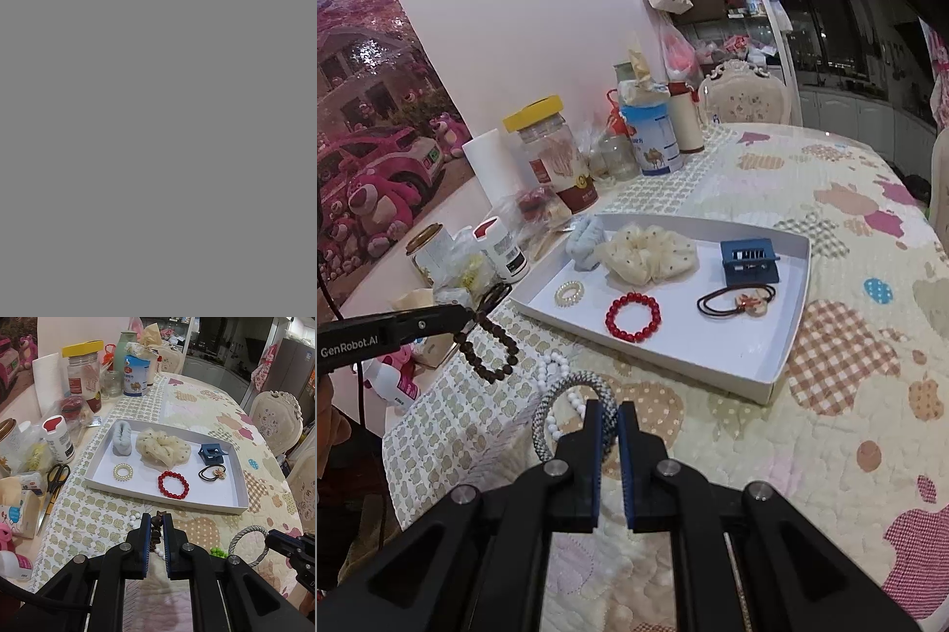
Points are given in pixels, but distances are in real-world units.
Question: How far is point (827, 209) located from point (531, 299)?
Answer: About 479 mm

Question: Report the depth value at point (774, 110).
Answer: About 1104 mm

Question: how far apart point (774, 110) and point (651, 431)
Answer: About 1595 mm

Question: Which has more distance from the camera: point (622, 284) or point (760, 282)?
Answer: Point (622, 284)

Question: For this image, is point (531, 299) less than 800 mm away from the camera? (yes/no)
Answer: Yes

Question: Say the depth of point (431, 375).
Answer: About 372 mm

